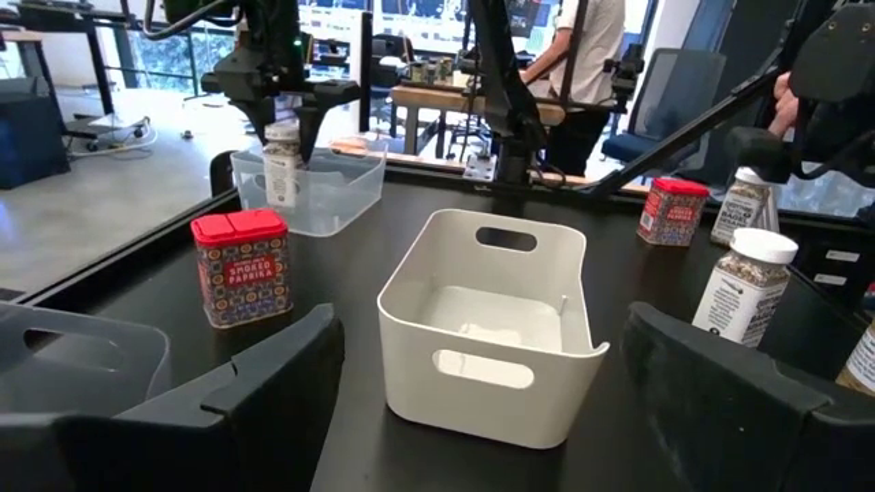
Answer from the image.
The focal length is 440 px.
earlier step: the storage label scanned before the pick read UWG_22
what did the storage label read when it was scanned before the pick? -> the storage label read UWG_22.
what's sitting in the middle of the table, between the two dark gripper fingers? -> an empty cream bin with handle holes
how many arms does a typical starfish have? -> five
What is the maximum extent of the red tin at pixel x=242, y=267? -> Around 10.1 centimeters, longest side.
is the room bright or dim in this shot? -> bright, with daylight from the windows
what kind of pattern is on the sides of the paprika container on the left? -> it has a colourful repeating pattern of small rounded motifs on a dark background.
